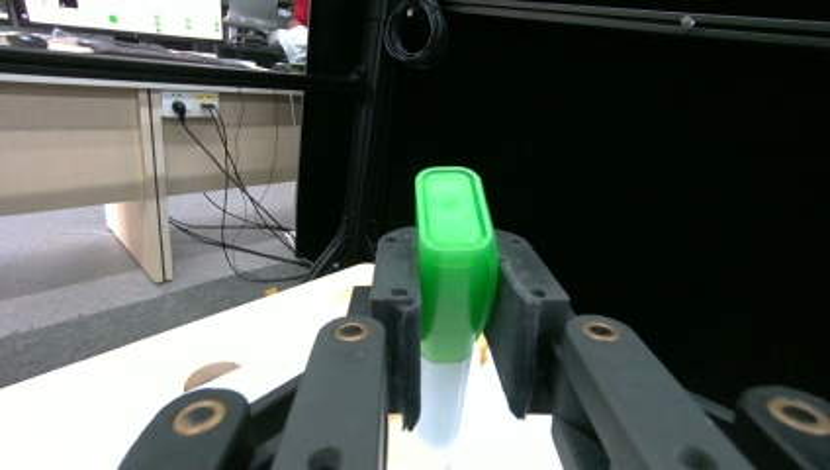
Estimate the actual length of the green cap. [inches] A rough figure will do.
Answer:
2 inches.
